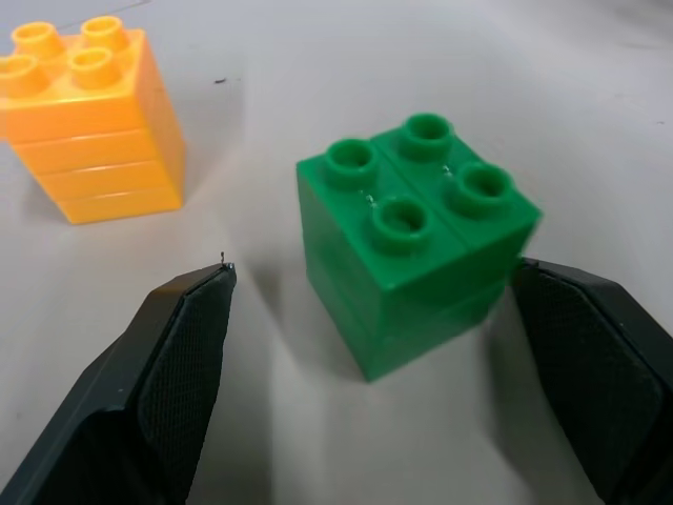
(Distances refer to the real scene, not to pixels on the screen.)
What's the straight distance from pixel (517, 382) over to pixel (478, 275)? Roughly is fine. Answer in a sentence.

I get 31 mm.

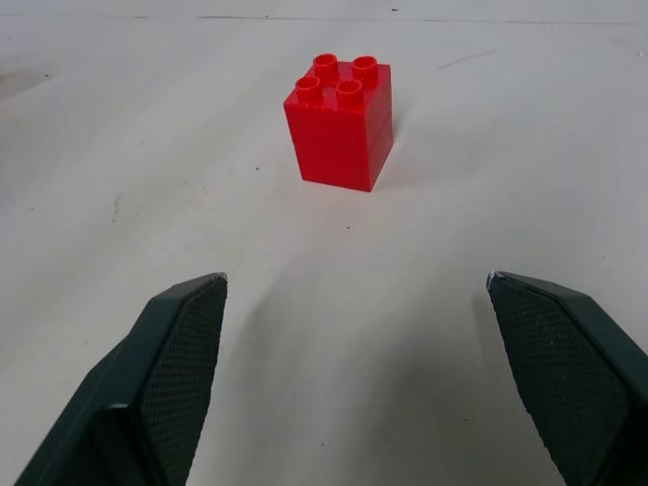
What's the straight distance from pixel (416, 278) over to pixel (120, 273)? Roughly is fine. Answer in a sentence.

I get 103 mm.

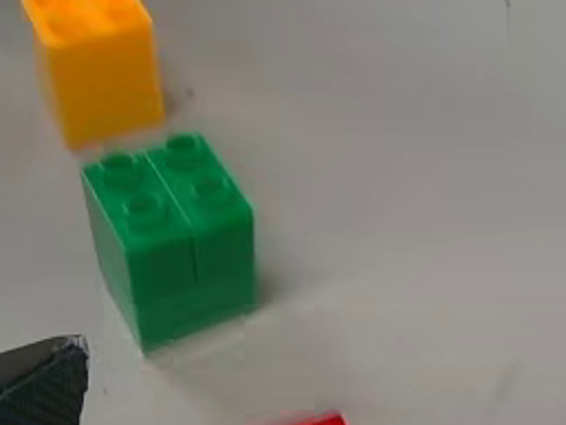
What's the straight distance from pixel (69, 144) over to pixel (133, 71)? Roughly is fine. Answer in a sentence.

I get 29 mm.

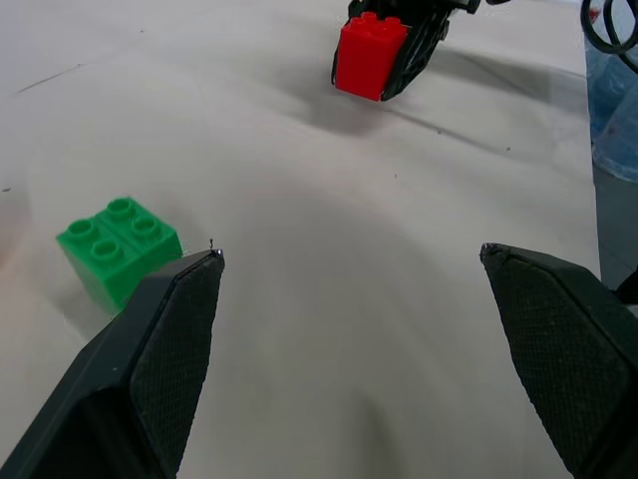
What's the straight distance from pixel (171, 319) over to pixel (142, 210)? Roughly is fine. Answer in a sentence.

I get 104 mm.

